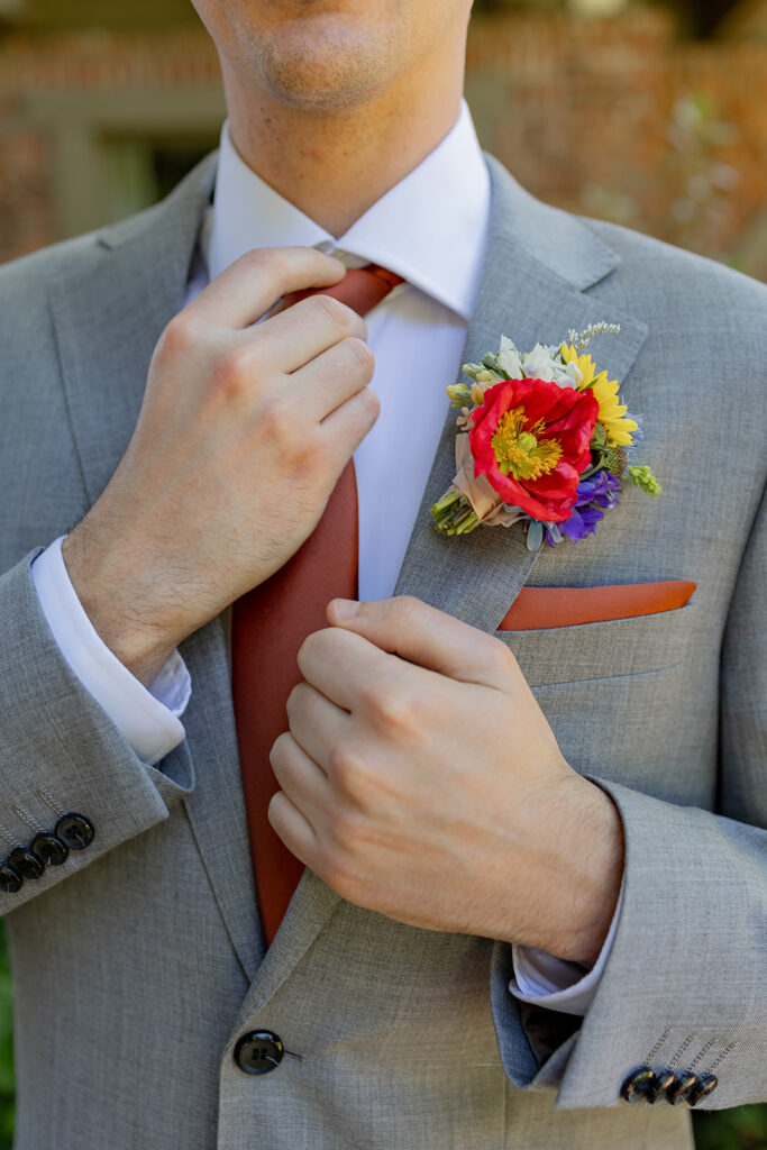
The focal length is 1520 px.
Operator: Looking at this photo, what's the depth of the shirt cuff at pixel [109, 672], in centimetres?
Robot: ~75.9cm
Operator: What does the necktie knot measure lengthwise, in centimetres?
Robot: ~6.8cm
Operator: What depth does the camera see the pocket square at, in centimetres?
Robot: ~78.3cm
Operator: How big is the suit lapel at pixel [102, 432] along its longest side, in centimetres?
Robot: ~42.1cm
